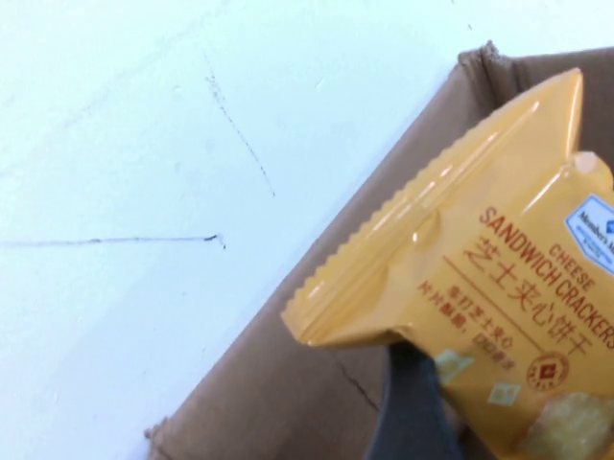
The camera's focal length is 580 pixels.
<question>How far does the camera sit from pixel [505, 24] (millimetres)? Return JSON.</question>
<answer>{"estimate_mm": 389}</answer>
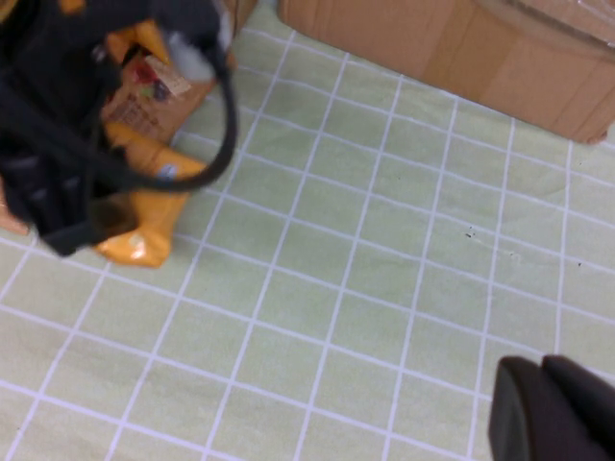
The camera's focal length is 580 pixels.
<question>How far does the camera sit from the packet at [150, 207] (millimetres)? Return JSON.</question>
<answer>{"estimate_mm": 339}</answer>
